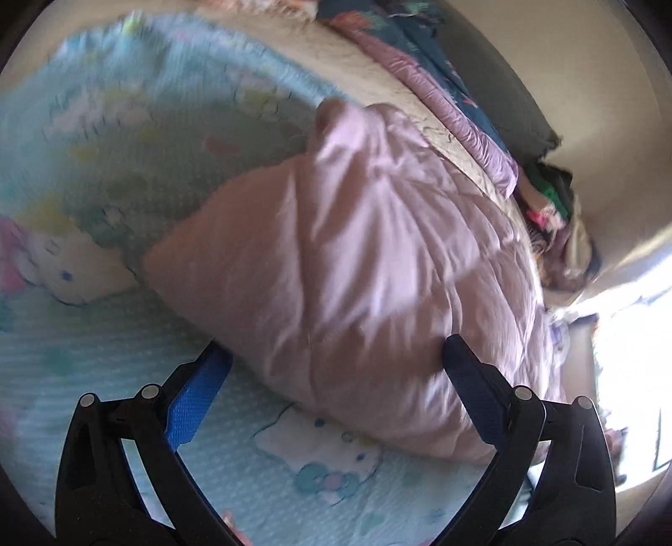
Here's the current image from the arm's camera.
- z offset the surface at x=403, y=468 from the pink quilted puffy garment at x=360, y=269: 4 centimetres.
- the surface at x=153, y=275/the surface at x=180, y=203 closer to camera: The surface at x=153, y=275.
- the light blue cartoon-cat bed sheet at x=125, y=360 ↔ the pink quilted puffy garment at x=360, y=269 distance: 13 centimetres.
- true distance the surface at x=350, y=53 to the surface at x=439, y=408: 95 centimetres.
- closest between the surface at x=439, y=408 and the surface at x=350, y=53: The surface at x=439, y=408.
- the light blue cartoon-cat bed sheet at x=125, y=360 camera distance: 10 centimetres.
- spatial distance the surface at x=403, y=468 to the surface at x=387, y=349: 13 centimetres.
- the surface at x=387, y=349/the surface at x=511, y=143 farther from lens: The surface at x=511, y=143.
